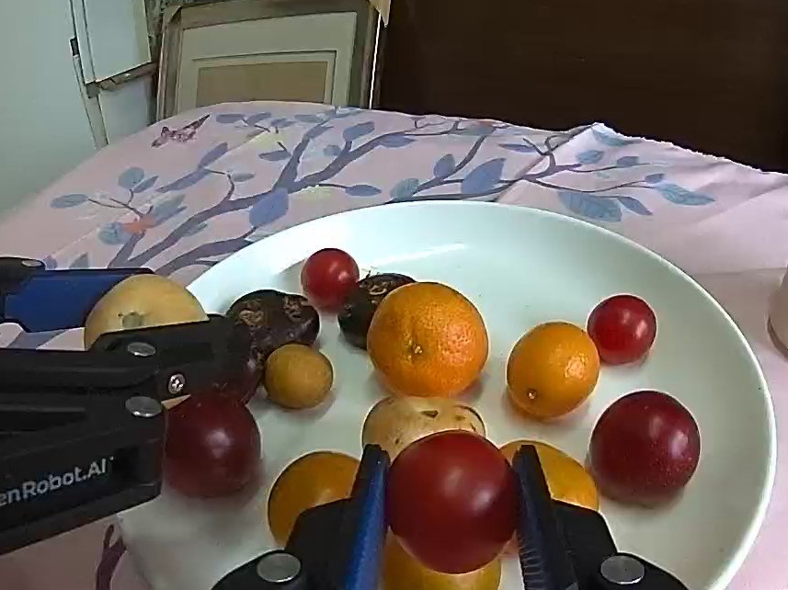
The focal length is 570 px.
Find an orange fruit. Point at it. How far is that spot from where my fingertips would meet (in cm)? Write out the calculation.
Where the fingertips would meet: pixel (455, 476), depth ≈ 12.9 cm
Orange fruit: pixel (425, 337), depth ≈ 20.4 cm
Forward = object depth − fingertip depth = 20.4 − 12.9 = 7.5 cm
Right of the fingertips ≈ -1.0 cm
Down from the fingertips ≈ -3.0 cm
Distance = √(forward² + right² + down²) = √(7.5² + (-1.0)² + (-3.0)²) = 8.1 cm
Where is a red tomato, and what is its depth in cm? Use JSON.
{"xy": [450, 487], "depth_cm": 10.7}
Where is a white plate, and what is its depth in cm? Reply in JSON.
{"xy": [527, 267], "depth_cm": 29.1}
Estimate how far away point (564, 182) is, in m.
0.388
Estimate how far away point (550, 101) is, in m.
0.986
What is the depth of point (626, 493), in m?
0.179
